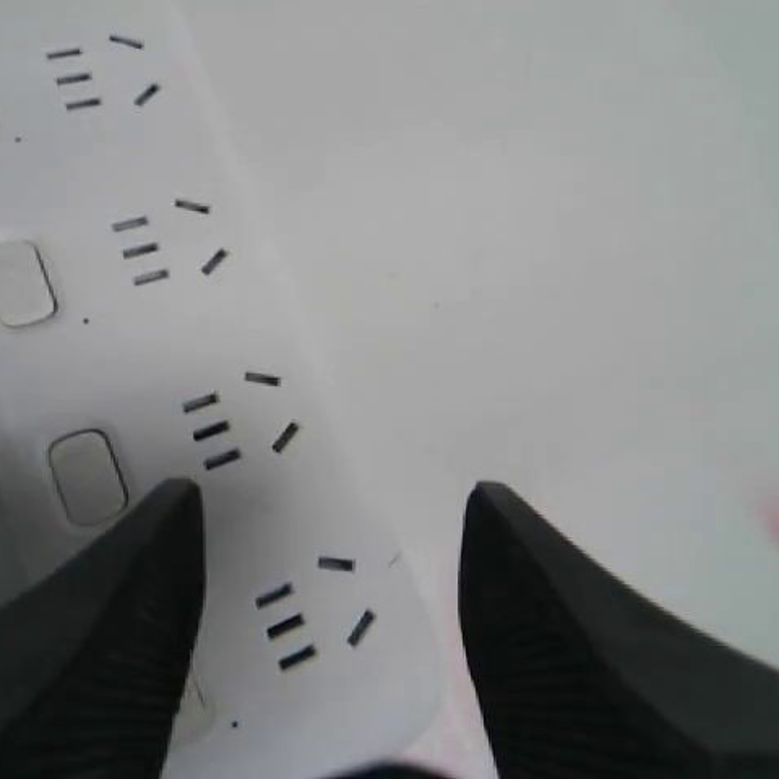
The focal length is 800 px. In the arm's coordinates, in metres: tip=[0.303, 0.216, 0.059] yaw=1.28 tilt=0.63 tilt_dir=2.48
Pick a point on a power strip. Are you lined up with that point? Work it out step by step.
Power strip: at (122, 325)
Where the gripper would land if lowered straight down: (272, 567)
Gap right in the picture ≈ -0.033 m
Gap up in the picture ≈ 0.048 m
Picture right, in the arm's axes = (cos(yaw), sin(yaw)) = (cos(1.28), sin(1.28)) = (0.287, 0.958)
Picture up, in the arm's axes = (-sin(yaw), cos(yaw)) = (-0.958, 0.287)
Move = gap right * picture right + gap up * picture up = -0.033 * (0.287, 0.958) + 0.048 * (-0.958, 0.287) = (-0.055, -0.018) m
Goal = tip + move = (0.303, 0.216) + (-0.055, -0.018) = (0.248, 0.198) m
Length of the move = sqrt((-0.055)^2 + (-0.018)^2) = 0.058 m
Lined up (within 0.02 m)? 0.058 >= 0.02, so no
